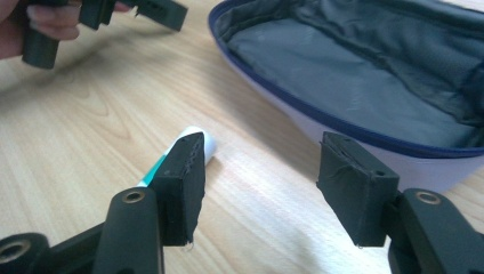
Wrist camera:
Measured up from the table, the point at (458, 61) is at 1.1 inches.
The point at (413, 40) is 1.1 inches above the table.
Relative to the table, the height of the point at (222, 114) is 0.0 inches.
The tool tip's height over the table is 2.0 inches.
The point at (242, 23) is 0.7 inches above the table.
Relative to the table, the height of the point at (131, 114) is 0.0 inches.
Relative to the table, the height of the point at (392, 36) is 0.9 inches.
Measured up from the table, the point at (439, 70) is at 0.7 inches.
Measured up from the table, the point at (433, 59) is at 0.9 inches.
